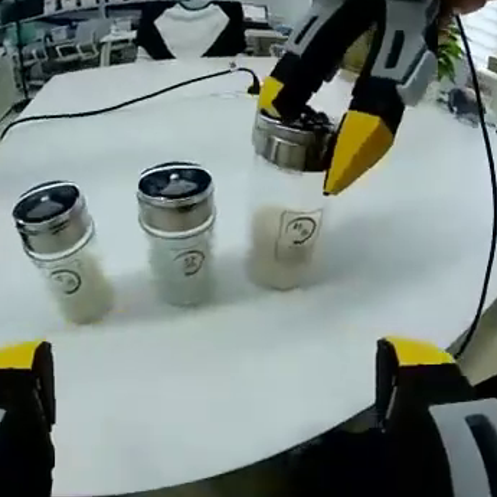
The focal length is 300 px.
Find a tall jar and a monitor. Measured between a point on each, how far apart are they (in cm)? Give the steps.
Tall jar: at (291, 150), depth ≈ 15.7 cm
Monitor: at (254, 13), depth ≈ 293.0 cm
Offset across the image ≈ 227.5 cm
Depth offset = 293.0 − 15.7 = 277.3 cm
Distance = √(offset across the image² + depth offset²) = √(227.5² + 277.3²) = 358.7 cm
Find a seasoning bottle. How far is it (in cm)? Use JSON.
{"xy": [52, 218], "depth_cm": 14.1}
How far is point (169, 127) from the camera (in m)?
0.471
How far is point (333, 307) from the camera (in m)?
0.206
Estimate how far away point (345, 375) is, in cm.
16.2
